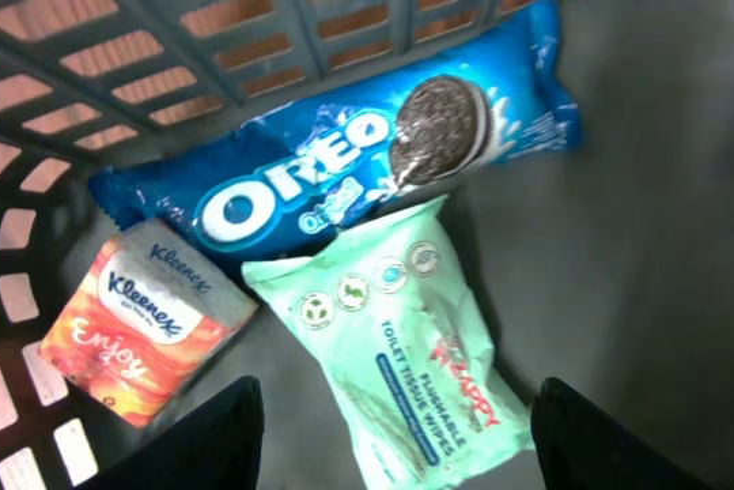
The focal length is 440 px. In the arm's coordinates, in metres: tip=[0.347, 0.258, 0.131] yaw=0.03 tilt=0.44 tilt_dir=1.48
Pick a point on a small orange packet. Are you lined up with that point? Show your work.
Small orange packet: pixel (155, 311)
Spot straight below the gripper: (381, 328)
Gap right in the picture ≈ -0.080 m
Gap up in the picture ≈ 0.008 m
Picture right, in the arm's axes = (cos(yaw), sin(yaw)) = (cos(0.03), sin(0.03)) = (1.000, 0.030)
Picture up, in the arm's axes = (-sin(yaw), cos(yaw)) = (-0.030, 1.000)
Move = gap right * picture right + gap up * picture up = -0.080 * (1.000, 0.030) + 0.008 * (-0.030, 1.000) = (-0.080, 0.006) m
Goal = tip + move = (0.347, 0.258) + (-0.080, 0.006) = (0.267, 0.264) m
Length of the move = sqrt((-0.080)^2 + 0.006^2) = 0.080 m
Lined up (within 0.02 m)? 0.080 >= 0.02, so no
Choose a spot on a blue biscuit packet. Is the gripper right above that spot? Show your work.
Blue biscuit packet: pixel (472, 108)
Spot straight below the gripper: (381, 328)
Gap right in the picture ≈ 0.036 m
Gap up in the picture ≈ 0.087 m
Picture right, in the arm's axes = (cos(yaw), sin(yaw)) = (cos(0.03), sin(0.03)) = (1.000, 0.030)
Picture up, in the arm's axes = (-sin(yaw), cos(yaw)) = (-0.030, 1.000)
Move = gap right * picture right + gap up * picture up = 0.036 * (1.000, 0.030) + 0.087 * (-0.030, 1.000) = (0.033, 0.088) m
Goal = tip + move = (0.347, 0.258) + (0.033, 0.088) = (0.380, 0.346) m
Length of the move = sqrt(0.033^2 + 0.088^2) = 0.094 m
Lined up (within 0.02 m)? 0.094 >= 0.02, so no
